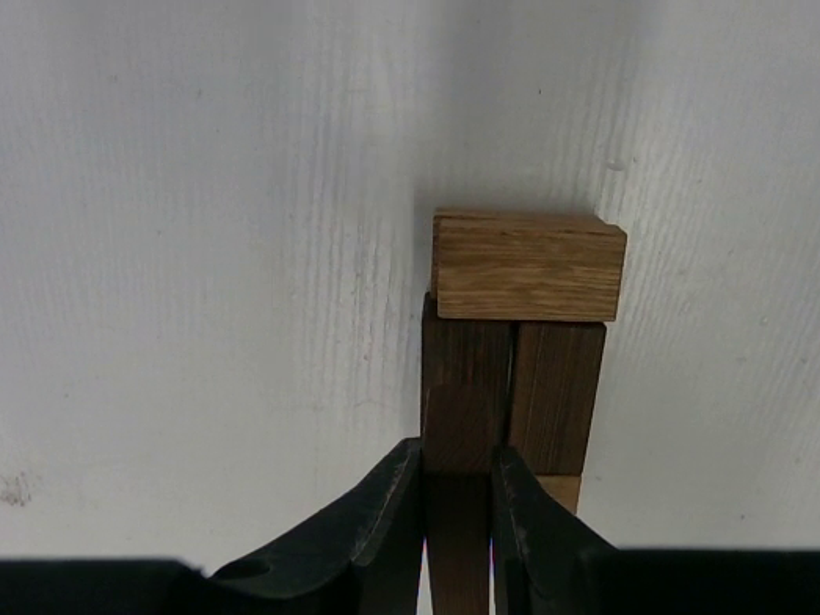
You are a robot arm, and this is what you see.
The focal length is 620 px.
Operator: Confirm or deny: the dark brown block seen at (557, 360) is wider than 16 millimetres.
A. Yes
B. No
Robot: A
